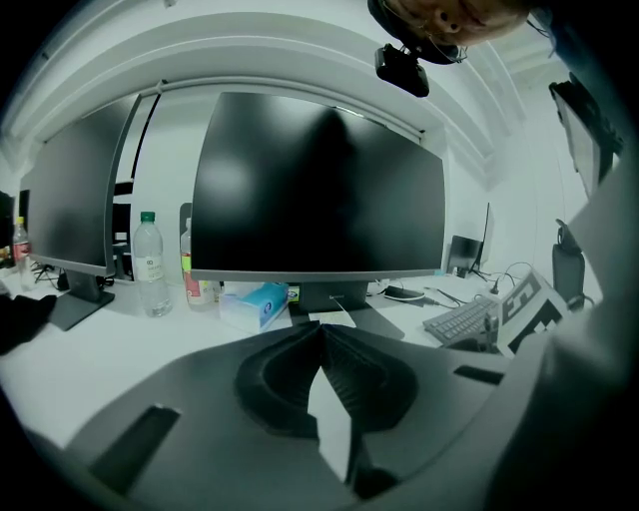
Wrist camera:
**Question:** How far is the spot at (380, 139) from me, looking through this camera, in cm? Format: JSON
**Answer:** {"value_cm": 24.2}

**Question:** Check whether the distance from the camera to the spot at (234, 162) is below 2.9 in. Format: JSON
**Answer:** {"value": false}

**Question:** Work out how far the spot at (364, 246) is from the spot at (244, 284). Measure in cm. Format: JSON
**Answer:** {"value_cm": 24.6}

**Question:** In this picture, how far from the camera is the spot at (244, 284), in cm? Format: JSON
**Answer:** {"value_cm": 28.3}

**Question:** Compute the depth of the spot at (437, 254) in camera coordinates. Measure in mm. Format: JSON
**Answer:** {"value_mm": 324}

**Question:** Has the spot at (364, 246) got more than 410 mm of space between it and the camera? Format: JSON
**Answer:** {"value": false}

